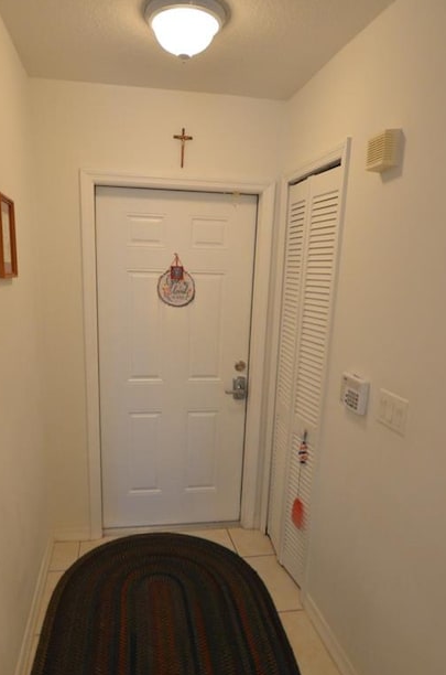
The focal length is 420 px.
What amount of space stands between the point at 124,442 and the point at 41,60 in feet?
6.06

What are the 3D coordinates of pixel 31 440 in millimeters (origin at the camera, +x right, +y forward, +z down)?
(-883, 1836, 480)

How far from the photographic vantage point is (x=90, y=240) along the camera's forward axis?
7.00ft

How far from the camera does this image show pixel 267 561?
2256mm

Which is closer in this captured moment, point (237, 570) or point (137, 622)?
point (137, 622)

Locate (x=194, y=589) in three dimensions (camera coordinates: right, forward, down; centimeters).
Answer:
(-14, 197, 126)

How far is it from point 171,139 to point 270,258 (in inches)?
30.2

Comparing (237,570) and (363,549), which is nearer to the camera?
(363,549)

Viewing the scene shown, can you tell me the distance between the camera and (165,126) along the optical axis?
2.17 metres

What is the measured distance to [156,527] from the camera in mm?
2460

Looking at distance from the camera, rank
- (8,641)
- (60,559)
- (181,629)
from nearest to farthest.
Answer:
1. (8,641)
2. (181,629)
3. (60,559)

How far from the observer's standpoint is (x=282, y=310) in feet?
7.65

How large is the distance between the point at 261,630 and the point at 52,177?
7.55ft

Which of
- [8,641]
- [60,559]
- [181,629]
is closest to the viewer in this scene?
[8,641]

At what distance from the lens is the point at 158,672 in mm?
1512

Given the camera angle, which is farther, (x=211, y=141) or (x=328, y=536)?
(x=211, y=141)

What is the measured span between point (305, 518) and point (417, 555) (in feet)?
2.58

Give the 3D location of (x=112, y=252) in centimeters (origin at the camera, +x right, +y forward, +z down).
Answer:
(-58, 222, -43)

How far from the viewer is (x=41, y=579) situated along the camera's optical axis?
6.24 feet

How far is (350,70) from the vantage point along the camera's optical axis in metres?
1.74

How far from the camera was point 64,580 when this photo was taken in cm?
196

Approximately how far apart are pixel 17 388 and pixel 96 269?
0.82 meters

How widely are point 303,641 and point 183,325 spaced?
161 cm
